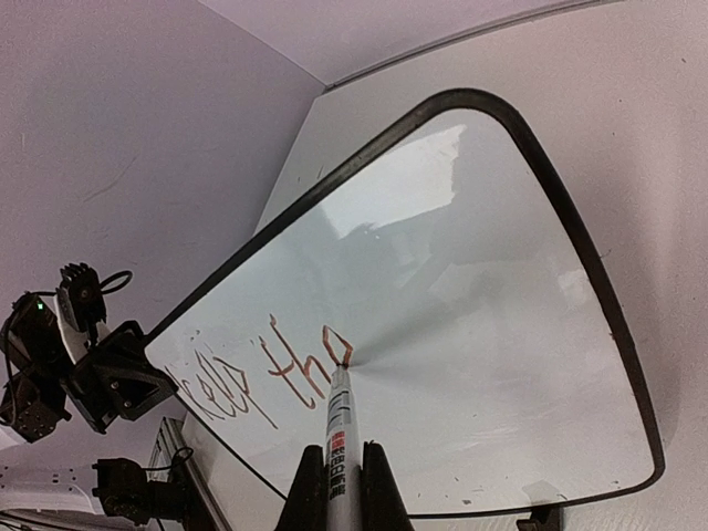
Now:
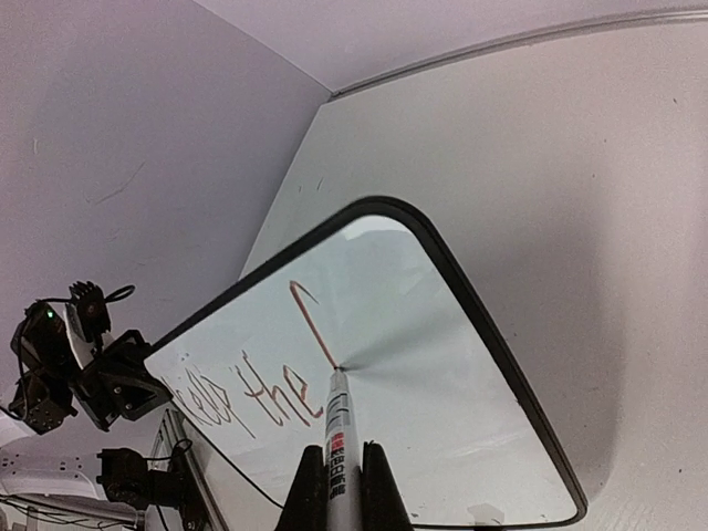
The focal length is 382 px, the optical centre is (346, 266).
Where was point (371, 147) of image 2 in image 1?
[373, 131]
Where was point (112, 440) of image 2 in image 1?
[108, 450]
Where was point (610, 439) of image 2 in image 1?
[667, 391]
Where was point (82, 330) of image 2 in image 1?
[75, 317]
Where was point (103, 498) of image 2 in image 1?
[100, 512]
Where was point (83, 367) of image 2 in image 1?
[76, 362]
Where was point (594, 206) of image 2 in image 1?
[618, 161]
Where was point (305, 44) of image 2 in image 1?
[300, 35]
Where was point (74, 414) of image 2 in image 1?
[68, 418]
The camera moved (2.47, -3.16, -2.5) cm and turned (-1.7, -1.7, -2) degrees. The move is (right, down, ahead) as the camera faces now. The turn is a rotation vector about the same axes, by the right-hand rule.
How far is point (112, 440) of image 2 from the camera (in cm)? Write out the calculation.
Same point in image 1: (108, 450)
Lens distortion: too large to triangulate
Depth by eye ≈ 63.6 cm
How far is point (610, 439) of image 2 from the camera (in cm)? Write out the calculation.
Same point in image 1: (667, 391)
Lens distortion: too large to triangulate
Depth by eye ≈ 17.6 cm
